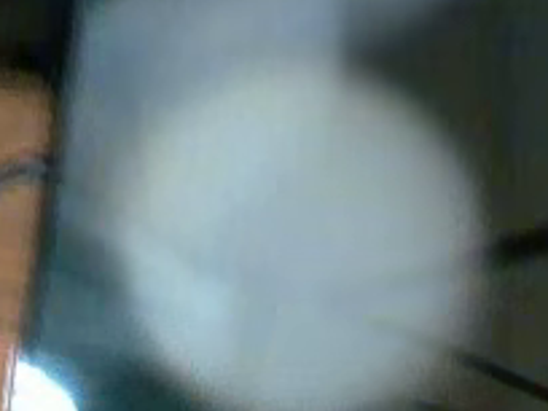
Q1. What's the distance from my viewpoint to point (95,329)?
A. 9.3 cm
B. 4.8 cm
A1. A. 9.3 cm

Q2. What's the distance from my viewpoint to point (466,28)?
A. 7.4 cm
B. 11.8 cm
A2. A. 7.4 cm

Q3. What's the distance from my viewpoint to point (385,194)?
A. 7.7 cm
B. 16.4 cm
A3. A. 7.7 cm

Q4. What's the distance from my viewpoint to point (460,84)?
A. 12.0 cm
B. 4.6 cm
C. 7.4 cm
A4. C. 7.4 cm

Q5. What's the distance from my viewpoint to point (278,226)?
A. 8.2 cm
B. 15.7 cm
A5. A. 8.2 cm

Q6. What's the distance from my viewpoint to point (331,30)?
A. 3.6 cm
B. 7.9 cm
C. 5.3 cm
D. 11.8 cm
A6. B. 7.9 cm

